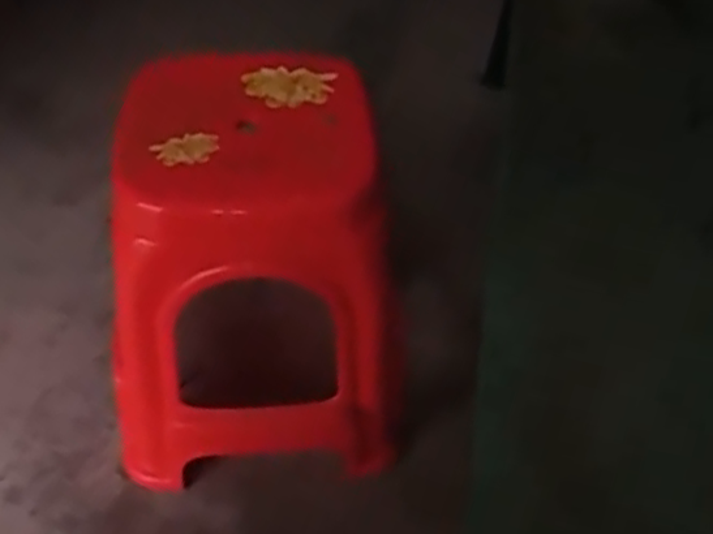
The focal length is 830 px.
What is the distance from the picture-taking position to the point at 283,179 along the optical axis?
35.68 inches

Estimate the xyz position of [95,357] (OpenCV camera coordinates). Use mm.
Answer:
(-384, 134, 1220)

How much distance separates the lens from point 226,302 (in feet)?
4.486

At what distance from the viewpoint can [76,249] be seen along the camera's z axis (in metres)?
1.393

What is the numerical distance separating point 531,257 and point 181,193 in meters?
0.631

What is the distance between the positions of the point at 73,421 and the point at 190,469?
0.675 feet

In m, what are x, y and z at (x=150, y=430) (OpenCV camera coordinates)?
(-0.263, 0.209, 1.056)

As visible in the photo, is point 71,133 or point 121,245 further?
point 71,133

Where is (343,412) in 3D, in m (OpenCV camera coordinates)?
(-0.016, 0.175, 1.001)

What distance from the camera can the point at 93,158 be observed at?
1.547 metres

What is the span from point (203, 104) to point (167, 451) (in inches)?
17.37

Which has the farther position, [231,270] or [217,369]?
[217,369]

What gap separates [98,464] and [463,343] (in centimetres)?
53.7

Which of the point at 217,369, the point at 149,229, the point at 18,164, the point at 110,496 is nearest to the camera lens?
the point at 149,229

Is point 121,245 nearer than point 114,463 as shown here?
Yes

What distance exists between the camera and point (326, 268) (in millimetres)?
865

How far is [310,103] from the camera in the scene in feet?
3.148

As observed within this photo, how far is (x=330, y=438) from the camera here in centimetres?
101.3

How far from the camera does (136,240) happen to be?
0.875m

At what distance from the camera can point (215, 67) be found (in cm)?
99.8

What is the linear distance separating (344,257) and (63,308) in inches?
25.12

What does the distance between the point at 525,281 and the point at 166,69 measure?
65.2 centimetres

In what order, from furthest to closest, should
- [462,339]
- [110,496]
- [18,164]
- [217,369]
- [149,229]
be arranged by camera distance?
[18,164] → [217,369] → [462,339] → [110,496] → [149,229]
